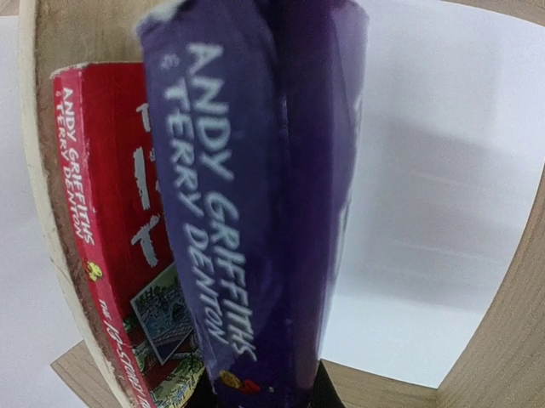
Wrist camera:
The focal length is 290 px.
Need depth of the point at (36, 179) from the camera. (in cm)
Close to 6.3cm.
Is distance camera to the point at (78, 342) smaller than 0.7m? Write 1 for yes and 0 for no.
1
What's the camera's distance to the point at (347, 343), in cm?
About 50.2cm from the camera.
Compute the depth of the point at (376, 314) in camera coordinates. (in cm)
Somewhere near 45.1cm.
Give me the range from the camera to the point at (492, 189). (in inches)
12.2in, roughly.
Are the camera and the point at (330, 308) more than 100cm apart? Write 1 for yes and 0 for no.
0
